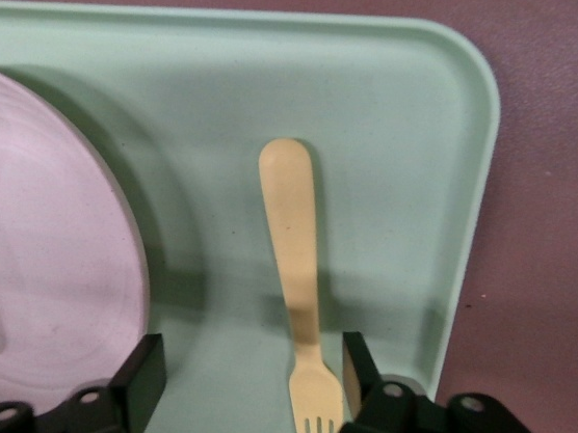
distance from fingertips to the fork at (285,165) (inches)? 3.0 inches
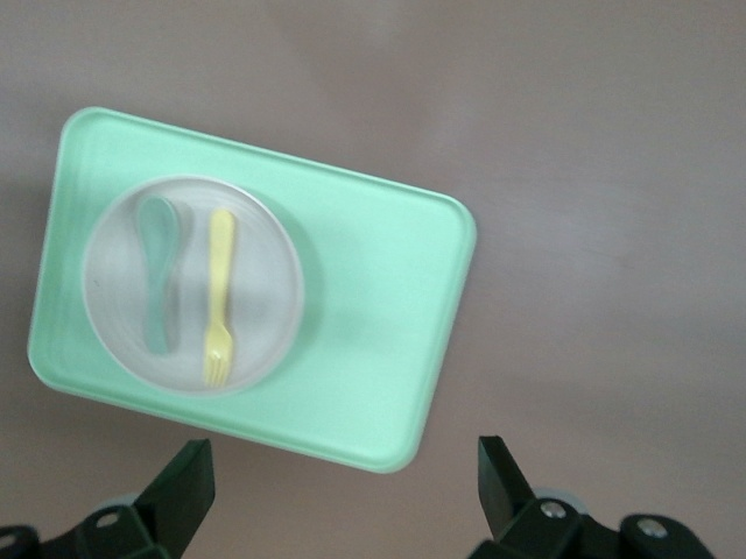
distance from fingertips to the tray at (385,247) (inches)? 10.5 inches
